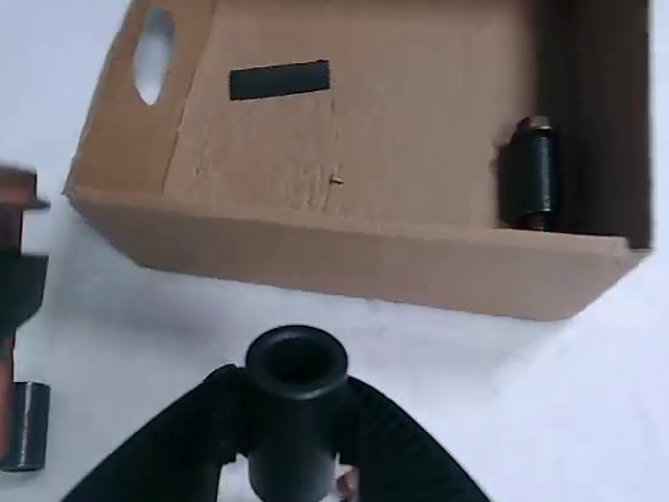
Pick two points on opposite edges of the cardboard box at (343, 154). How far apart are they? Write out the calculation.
Actual size ≈ 20.0 cm
Opposite edges: (77, 154), (648, 154)
Size in pixels = 648 − 77 = 571 px
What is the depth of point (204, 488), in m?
0.10
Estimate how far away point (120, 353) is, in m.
0.26
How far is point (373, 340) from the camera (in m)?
0.24
